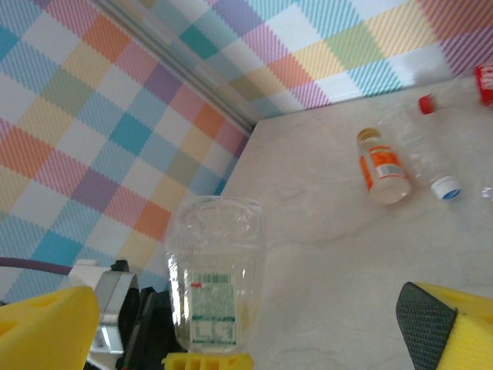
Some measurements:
[request] how far left-right is the white cap at (445, 188) relative to the hand
[reply] 10.7 inches right, roughly.
[request] Ignoring left-right and up-down, how far ahead of the fingers along the tool axis is the white cap at (445, 188)?
[reply] It's 11.7 inches.
